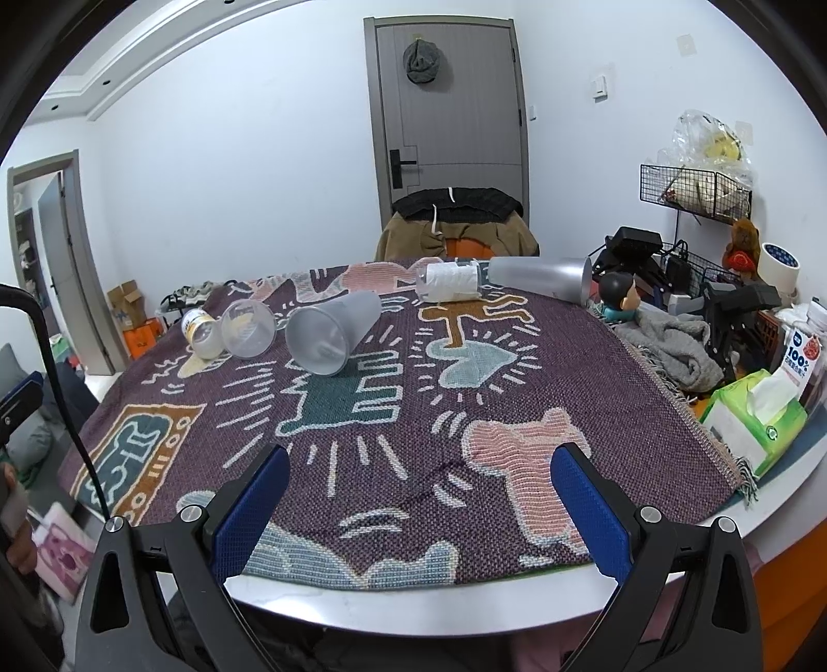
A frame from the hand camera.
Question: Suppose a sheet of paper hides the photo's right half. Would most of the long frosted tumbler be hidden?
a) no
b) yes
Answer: b) yes

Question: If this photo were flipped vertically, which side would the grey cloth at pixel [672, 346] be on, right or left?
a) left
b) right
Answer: b) right

